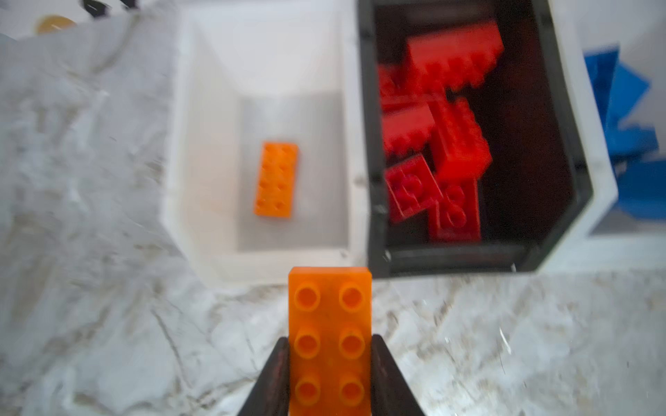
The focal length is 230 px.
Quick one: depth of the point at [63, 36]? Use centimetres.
26.1
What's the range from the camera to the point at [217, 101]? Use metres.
0.181
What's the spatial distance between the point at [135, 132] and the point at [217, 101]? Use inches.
4.8
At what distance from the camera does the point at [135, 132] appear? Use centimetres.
23.5
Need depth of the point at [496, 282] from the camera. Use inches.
7.7
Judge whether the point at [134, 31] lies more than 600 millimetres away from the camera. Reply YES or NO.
NO
